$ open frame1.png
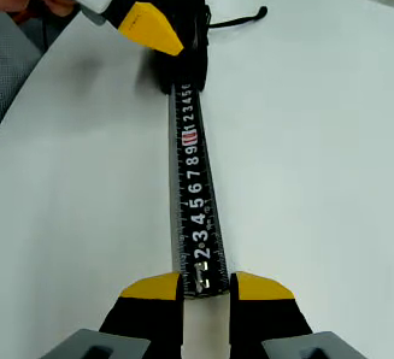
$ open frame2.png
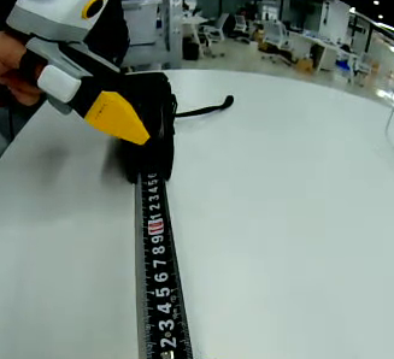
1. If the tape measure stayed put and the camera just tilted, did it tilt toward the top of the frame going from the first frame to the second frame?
yes
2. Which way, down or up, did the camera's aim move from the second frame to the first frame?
down
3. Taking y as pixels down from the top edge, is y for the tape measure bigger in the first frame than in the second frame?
no
